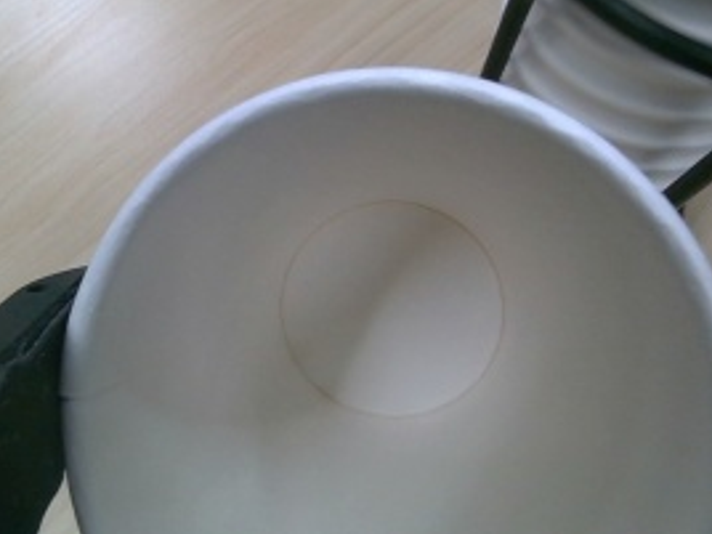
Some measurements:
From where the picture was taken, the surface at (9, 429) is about 61 millimeters away.
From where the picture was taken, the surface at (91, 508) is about 75 millimeters away.
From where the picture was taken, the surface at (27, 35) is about 293 millimeters away.
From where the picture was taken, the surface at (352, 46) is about 304 millimeters away.
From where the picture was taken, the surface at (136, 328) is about 79 millimeters away.
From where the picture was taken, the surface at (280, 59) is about 296 millimeters away.
